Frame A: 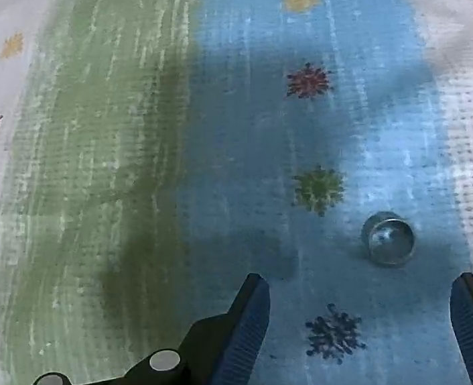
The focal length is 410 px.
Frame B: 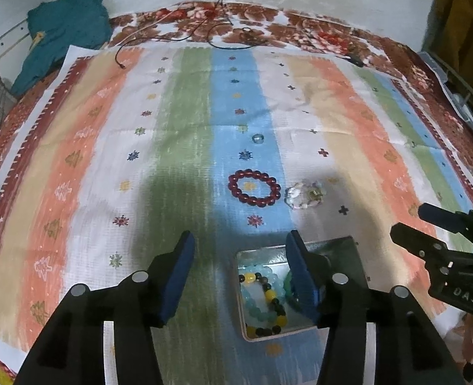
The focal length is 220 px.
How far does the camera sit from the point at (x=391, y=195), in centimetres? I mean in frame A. 15.9 cm
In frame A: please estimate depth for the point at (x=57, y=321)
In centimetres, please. 16.3 cm
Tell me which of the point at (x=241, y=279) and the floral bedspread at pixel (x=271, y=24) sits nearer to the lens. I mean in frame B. the point at (x=241, y=279)
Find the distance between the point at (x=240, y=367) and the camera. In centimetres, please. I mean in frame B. 18.6 cm
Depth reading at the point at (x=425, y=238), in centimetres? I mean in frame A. 15.1 cm
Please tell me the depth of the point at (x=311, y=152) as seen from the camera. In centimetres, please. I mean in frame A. 17.2 cm
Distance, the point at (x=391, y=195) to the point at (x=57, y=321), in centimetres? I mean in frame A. 15.4 cm
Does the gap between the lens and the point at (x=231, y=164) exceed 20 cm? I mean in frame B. yes
